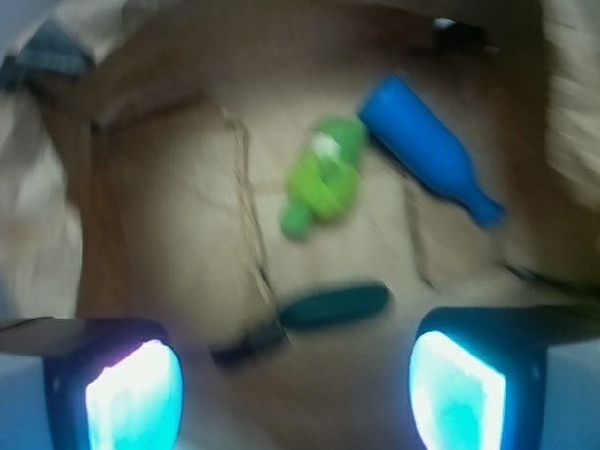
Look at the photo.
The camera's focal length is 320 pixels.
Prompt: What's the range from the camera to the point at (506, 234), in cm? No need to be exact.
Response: That's 20 cm.

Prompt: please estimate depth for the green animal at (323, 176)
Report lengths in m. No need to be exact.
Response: Roughly 0.18 m.

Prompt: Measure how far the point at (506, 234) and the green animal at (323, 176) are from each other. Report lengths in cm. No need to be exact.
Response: Close to 13 cm.

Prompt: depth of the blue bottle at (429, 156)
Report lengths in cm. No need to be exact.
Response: Approximately 19 cm.

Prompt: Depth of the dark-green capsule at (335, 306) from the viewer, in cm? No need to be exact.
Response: It's roughly 20 cm from the lens.

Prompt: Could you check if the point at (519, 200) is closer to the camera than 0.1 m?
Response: no

